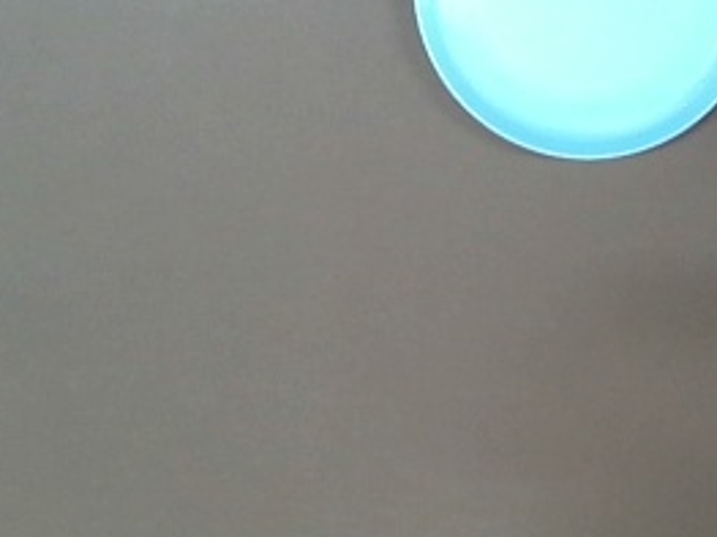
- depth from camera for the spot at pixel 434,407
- 62.8 cm
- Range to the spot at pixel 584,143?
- 56.1 cm
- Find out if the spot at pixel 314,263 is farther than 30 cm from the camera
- Yep
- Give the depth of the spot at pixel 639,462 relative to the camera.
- 61.2 cm
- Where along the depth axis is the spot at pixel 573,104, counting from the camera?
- 56.5 cm
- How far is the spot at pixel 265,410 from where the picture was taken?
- 64.8 cm
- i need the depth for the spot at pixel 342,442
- 64.4 cm
